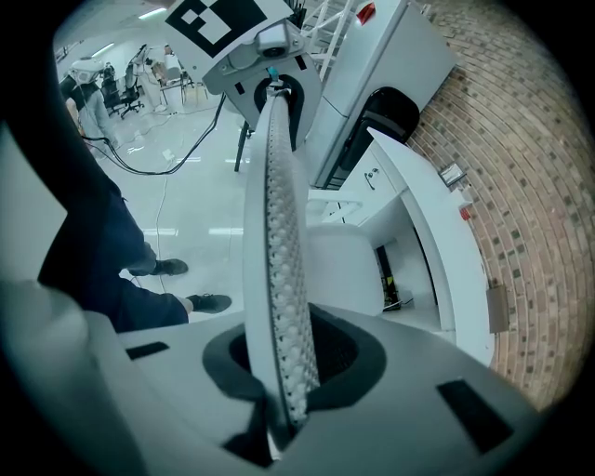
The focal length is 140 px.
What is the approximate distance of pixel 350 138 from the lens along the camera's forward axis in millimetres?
768

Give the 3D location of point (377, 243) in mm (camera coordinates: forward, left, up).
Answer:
(973, -610, -51)

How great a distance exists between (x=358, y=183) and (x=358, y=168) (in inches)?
3.29

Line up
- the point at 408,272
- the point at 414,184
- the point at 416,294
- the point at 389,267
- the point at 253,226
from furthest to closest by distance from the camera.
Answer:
1. the point at 389,267
2. the point at 408,272
3. the point at 416,294
4. the point at 414,184
5. the point at 253,226

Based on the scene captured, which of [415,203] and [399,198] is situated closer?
[415,203]

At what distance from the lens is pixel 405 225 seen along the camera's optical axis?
72.7 cm

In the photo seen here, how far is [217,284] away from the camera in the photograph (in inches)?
28.51

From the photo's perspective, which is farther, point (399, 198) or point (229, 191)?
point (229, 191)

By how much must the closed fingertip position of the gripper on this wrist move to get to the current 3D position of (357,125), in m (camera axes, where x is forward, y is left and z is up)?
(0.579, -0.376, 0.737)

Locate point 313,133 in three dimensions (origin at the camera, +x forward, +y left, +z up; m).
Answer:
(1.055, -0.144, 0.899)

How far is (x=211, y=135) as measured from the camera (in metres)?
1.239

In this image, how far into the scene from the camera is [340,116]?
2.214 ft

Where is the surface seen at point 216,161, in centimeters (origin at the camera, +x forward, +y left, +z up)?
(109.3, 74.6, 69.2)

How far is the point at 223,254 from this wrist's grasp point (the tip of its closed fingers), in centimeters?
83.2

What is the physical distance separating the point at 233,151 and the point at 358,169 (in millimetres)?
1200

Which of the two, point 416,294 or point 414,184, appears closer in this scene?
point 414,184

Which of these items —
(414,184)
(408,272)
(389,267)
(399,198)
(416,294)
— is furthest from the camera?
(389,267)

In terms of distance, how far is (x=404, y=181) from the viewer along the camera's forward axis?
0.419 metres

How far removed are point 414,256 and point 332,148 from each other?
89.5 cm

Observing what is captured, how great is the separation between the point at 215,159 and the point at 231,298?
120.7 cm

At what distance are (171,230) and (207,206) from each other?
0.997 feet

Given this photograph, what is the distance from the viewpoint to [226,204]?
94.9cm

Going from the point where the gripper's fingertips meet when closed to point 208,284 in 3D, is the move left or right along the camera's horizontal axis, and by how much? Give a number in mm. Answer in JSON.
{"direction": "left", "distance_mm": 506}

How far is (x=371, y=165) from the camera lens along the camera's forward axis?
57.8 cm

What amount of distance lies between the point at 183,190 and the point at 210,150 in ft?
1.808

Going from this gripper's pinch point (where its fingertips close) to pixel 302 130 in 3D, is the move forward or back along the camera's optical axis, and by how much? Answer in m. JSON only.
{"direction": "forward", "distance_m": 0.038}

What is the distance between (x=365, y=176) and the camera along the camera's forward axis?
24.10 inches
